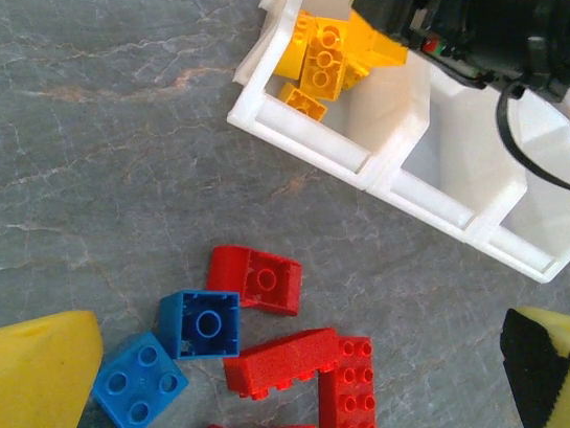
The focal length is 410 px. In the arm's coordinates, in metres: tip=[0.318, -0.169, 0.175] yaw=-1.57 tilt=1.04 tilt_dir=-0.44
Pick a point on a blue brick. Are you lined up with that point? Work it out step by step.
Blue brick: pixel (138, 381)
Spot straight below the gripper: (147, 351)
Gap right in the picture ≈ -0.002 m
Gap up in the picture ≈ -0.012 m
Picture right, in the arm's axes = (cos(yaw), sin(yaw)) = (cos(-1.57), sin(-1.57)) = (0.001, -1.000)
Picture up, in the arm's axes = (-sin(yaw), cos(yaw)) = (1.000, 0.001)
Move = gap right × picture right + gap up × picture up = -0.002 × (0.001, -1.000) + (-0.012) × (1.000, 0.001) = (-0.012, 0.002) m
Target = tip + move = (0.318, -0.169) + (-0.012, 0.002) = (0.306, -0.167) m
Length of the move = √((-0.012)² + 0.002²) = 0.012 m
Lined up (within 0.02 m)? 0.012 < 0.02, so yes
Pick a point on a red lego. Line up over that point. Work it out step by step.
Red lego: pixel (288, 359)
Spot straight below the gripper: (147, 351)
Gap right in the picture ≈ 0.081 m
Gap up in the picture ≈ -0.002 m
Picture right, in the arm's axes = (cos(yaw), sin(yaw)) = (cos(-1.57), sin(-1.57)) = (0.001, -1.000)
Picture up, in the arm's axes = (-sin(yaw), cos(yaw)) = (1.000, 0.001)
Move = gap right × picture right + gap up × picture up = 0.081 × (0.001, -1.000) + (-0.002) × (1.000, 0.001) = (-0.002, -0.081) m
Target = tip + move = (0.318, -0.169) + (-0.002, -0.081) = (0.316, -0.250) m
Length of the move = √((-0.002)² + (-0.081)²) = 0.081 m
Lined up already (within 0.02 m)? 0.081 ≥ 0.02, so no
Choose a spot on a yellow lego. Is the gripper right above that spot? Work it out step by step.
Yellow lego: pixel (301, 100)
Spot straight below the gripper: (147, 351)
Gap right in the picture ≈ 0.094 m
Gap up in the picture ≈ 0.180 m
Picture right, in the arm's axes = (cos(yaw), sin(yaw)) = (cos(-1.57), sin(-1.57)) = (0.001, -1.000)
Picture up, in the arm's axes = (-sin(yaw), cos(yaw)) = (1.000, 0.001)
Move = gap right × picture right + gap up × picture up = 0.094 × (0.001, -1.000) + 0.180 × (1.000, 0.001) = (0.180, -0.094) m
Target = tip + move = (0.318, -0.169) + (0.180, -0.094) = (0.498, -0.263) m
Length of the move = √(0.180² + (-0.094)²) = 0.203 m
Lined up (within 0.02 m)? 0.203 ≥ 0.02, so no
